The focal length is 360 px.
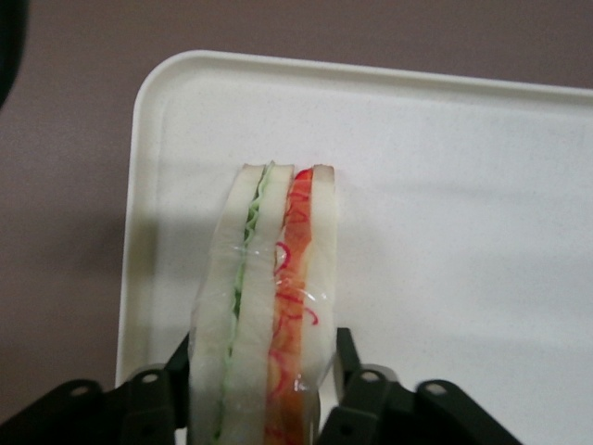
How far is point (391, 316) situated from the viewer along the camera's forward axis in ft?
0.644

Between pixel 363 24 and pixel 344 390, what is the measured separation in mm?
177

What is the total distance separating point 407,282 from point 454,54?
0.124m

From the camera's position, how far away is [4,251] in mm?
197

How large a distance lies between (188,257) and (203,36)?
0.118 meters

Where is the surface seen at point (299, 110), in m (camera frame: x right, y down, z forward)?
(0.000, -0.062, 0.190)

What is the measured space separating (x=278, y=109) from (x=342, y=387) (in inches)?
5.39

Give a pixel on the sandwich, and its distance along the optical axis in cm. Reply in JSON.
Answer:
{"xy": [269, 306], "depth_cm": 12.4}

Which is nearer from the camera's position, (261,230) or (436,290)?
(261,230)

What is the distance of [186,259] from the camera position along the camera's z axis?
194 mm

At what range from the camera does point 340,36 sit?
189 mm

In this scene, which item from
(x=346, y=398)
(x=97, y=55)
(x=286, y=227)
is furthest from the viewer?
(x=97, y=55)

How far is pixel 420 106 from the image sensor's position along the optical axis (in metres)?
0.191

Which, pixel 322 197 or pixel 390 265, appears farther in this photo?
pixel 390 265

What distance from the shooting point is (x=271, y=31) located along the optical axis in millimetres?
189

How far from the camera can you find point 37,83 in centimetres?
19.2

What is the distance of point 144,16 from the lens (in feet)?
0.621

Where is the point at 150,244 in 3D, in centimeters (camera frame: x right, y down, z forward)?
(-7.9, 0.9, 19.2)
